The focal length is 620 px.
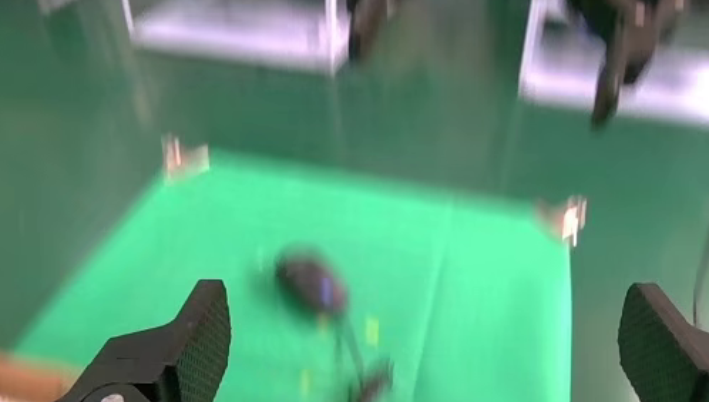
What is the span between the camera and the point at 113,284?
0.743 metres

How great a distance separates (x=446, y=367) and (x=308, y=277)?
7.43 inches

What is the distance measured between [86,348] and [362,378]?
0.296 meters

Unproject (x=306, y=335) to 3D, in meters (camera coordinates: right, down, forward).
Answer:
(-0.052, 0.150, 0.680)

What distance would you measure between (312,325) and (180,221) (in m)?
0.260

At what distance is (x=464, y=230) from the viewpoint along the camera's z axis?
82.1cm

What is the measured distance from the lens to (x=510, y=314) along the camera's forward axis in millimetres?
702

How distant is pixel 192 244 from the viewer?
803 millimetres

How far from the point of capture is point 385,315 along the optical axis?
2.305 feet

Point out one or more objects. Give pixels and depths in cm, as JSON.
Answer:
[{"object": "mouse", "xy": [312, 281], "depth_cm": 71.1}]

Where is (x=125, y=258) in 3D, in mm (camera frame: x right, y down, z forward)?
(-282, 73, 781)

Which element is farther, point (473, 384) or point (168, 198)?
point (168, 198)

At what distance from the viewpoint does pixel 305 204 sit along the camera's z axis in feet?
2.848

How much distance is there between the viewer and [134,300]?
0.723 metres

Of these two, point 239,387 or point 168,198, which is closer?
point 239,387

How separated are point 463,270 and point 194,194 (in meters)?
0.392

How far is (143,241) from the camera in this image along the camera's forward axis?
0.808m
